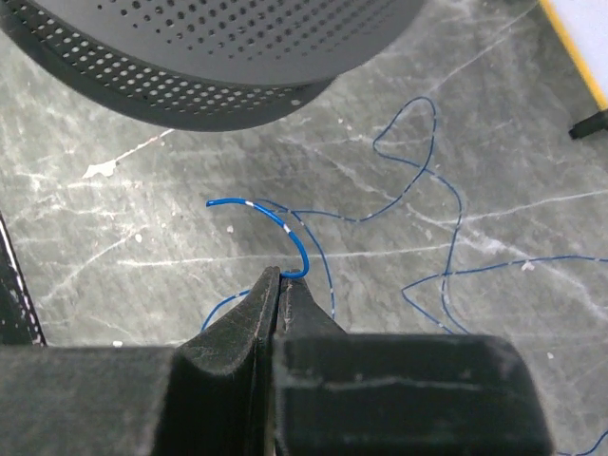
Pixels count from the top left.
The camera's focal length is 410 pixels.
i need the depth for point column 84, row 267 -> 16.2 inches
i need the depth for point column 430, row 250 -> 14.4 inches
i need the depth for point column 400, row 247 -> 14.6 inches
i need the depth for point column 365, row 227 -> 14.8 inches
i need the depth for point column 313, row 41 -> 5.6 inches
